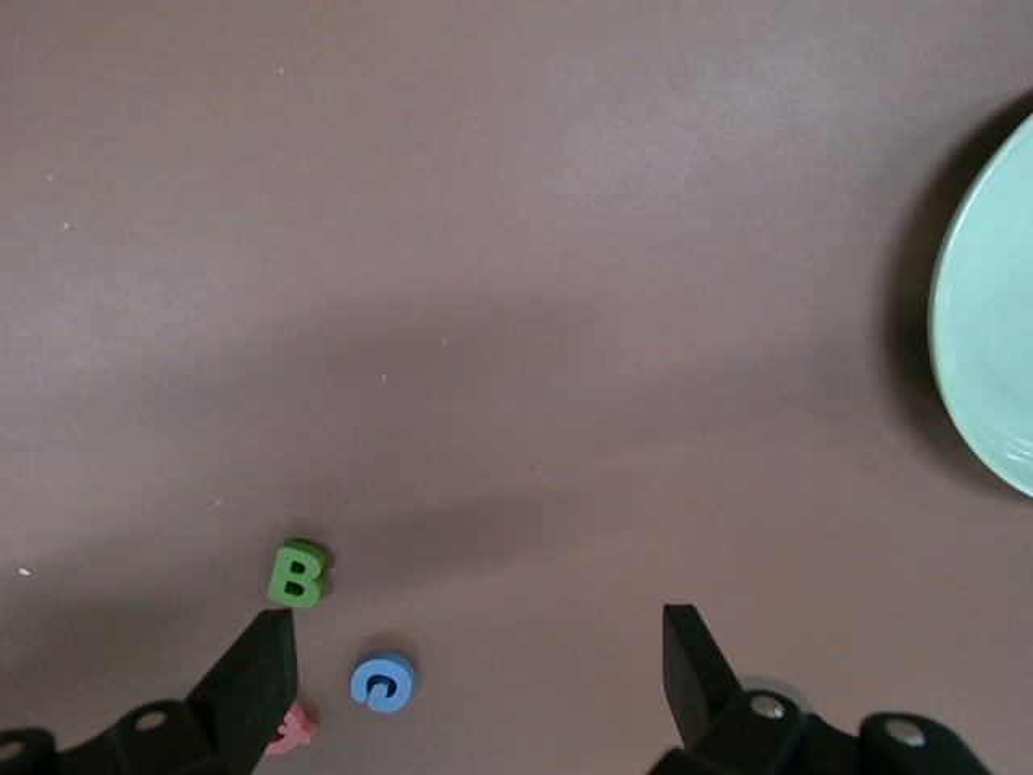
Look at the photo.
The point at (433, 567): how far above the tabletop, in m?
0.000 m
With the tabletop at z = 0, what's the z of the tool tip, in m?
0.137 m
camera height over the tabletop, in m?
0.282 m
